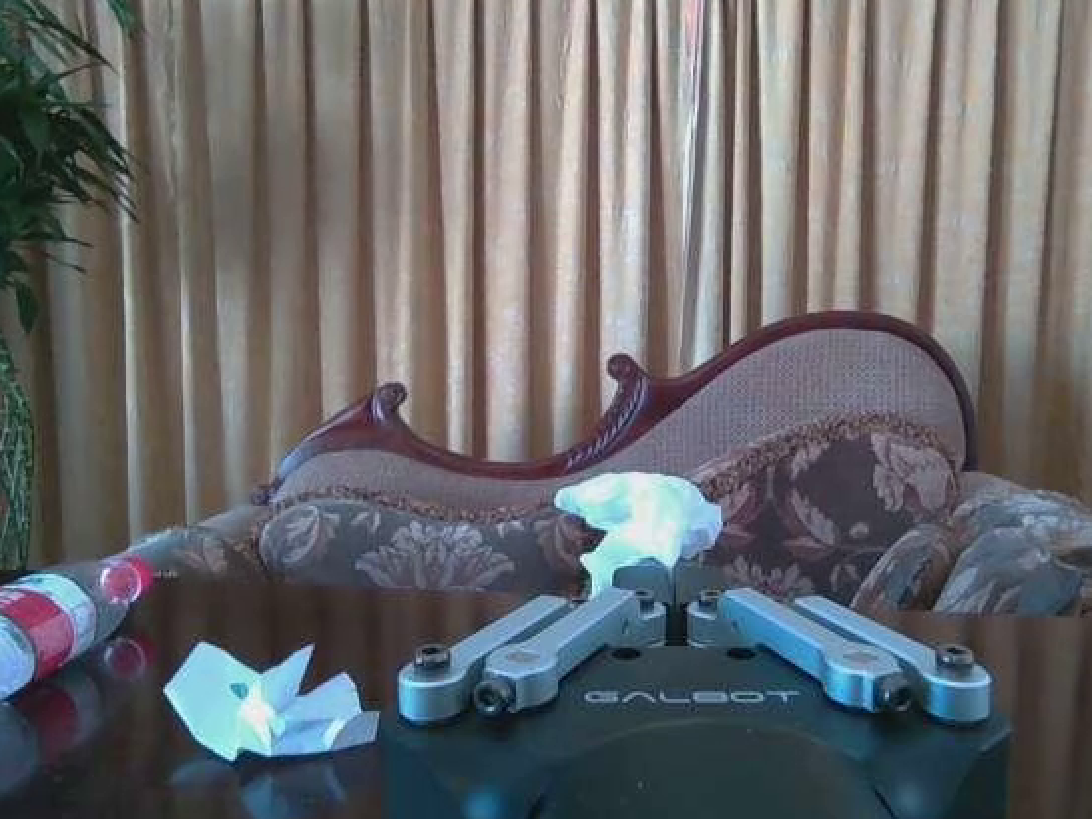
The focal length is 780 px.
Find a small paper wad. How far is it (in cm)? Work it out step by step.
Location: (234, 708)
Edges: (168, 700), (359, 704)
Apparent size = sqrt((359 - 168)^2 + (704 - 700)^2) = 191 px
Physical size: about 10.1 cm
Distance = focal length * physical size / apparent size = 780 * 10.1 / 191 = 41.2 cm
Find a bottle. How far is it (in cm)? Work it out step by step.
Location: (58, 612)
Edges: (39, 572), (83, 650)
Apparent size = sqrt((83 - 39)^2 + (650 - 572)^2) = 90 px
Physical size: about 5.9 cm
Distance = focal length * physical size / apparent size = 780 * 5.9 / 90 = 51.1 cm
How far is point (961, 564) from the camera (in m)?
1.162
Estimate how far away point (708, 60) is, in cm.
227.5
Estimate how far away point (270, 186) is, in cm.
240.6
